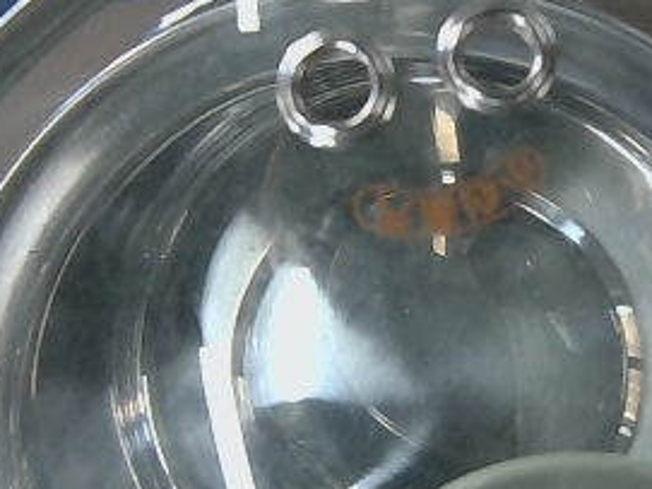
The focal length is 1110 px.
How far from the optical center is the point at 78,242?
0.217 metres

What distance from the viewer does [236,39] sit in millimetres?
201

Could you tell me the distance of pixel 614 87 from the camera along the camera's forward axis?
8.46 inches

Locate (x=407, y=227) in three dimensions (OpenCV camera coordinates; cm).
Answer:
(1.8, -0.4, 24.8)

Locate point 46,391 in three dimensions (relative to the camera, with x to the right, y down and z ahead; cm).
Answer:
(-5.3, 2.8, 22.5)

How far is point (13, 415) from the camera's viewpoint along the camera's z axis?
0.725ft

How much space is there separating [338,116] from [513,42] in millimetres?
37

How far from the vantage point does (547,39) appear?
203mm

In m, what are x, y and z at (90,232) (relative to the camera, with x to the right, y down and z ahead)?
(-0.044, -0.002, 0.218)

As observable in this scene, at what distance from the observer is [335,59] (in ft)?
0.672

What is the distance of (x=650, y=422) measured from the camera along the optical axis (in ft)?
0.866

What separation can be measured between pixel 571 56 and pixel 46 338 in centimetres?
11.4

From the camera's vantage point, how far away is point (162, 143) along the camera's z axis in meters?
0.214

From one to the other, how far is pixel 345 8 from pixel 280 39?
0.013 metres

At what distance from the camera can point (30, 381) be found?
8.76 inches
